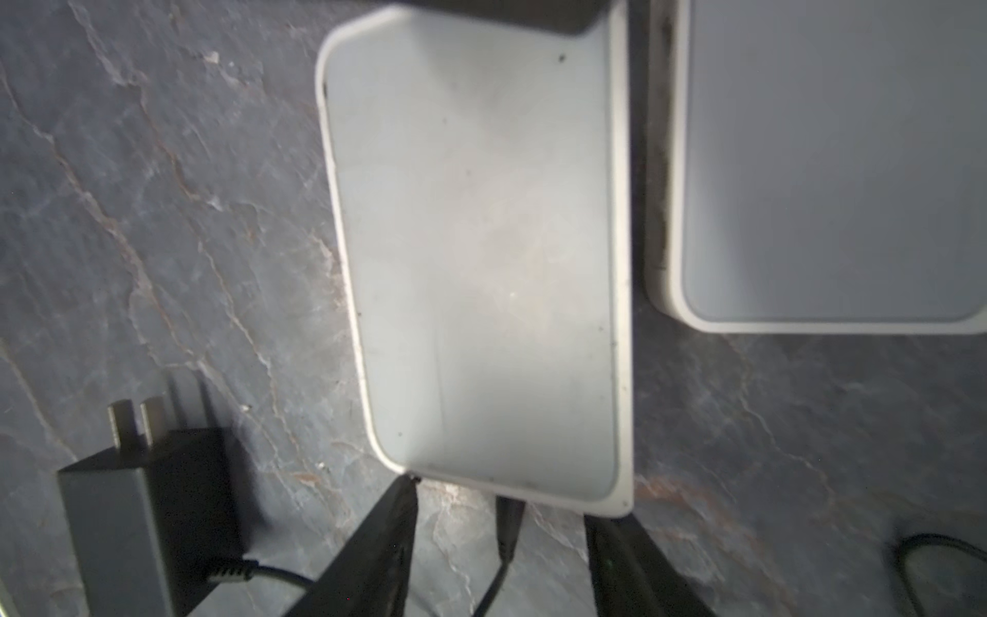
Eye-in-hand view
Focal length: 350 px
Prompt: Would sliding the black barrel plug at pixel (510, 520) leftward in the image start closing the horizontal gap to the black adapter at pixel (145, 512)?
Response: Yes.

Prompt: If the picture were reflected across its vertical centre line, is the black adapter at pixel (145, 512) then to the right or left of the black barrel plug at pixel (510, 520)?
Response: Right.

